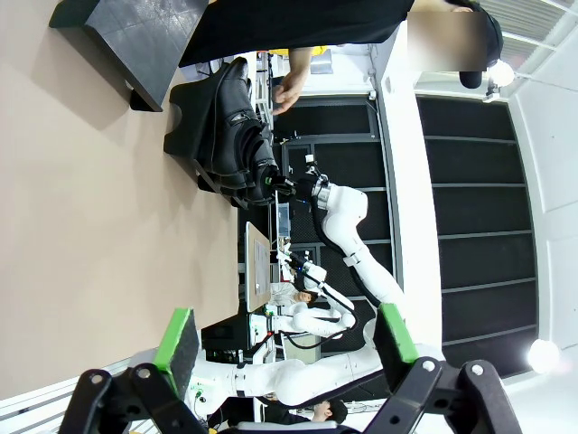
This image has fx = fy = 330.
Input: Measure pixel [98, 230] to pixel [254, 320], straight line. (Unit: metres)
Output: 1.85 metres.
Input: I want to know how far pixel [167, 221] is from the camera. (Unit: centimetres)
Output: 62 centimetres.
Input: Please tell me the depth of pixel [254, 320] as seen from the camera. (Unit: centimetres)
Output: 211 centimetres.
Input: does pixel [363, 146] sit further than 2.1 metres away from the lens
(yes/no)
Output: Yes.
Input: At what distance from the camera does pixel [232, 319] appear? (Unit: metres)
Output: 2.03 metres.
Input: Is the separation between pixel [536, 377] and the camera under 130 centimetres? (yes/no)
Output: No.
